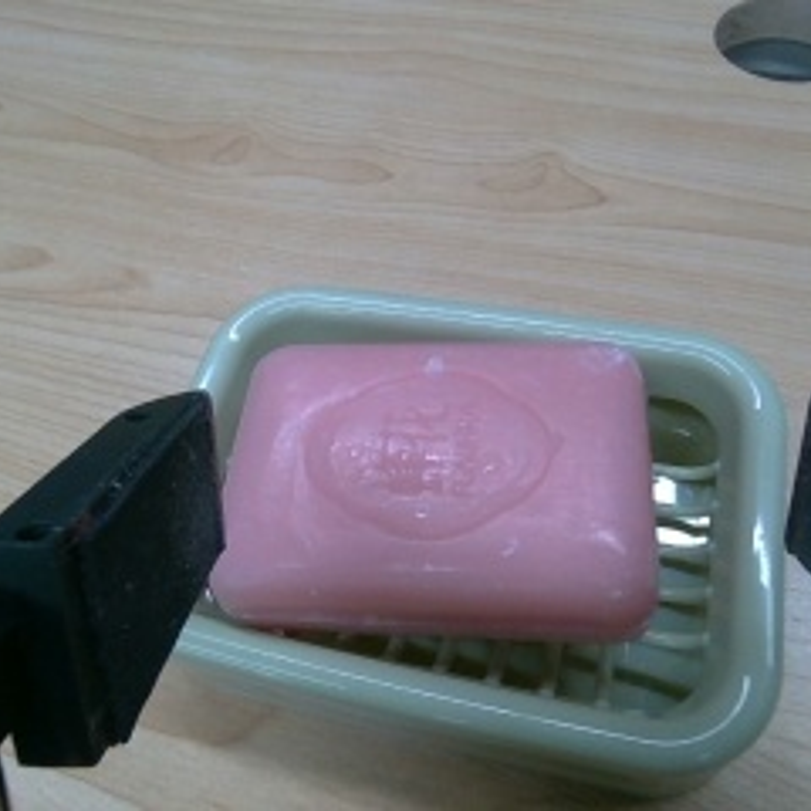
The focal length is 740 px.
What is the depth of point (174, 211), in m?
0.236
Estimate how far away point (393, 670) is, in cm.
12.4
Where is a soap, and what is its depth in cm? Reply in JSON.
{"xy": [437, 508], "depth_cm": 12.4}
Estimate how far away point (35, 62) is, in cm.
28.9
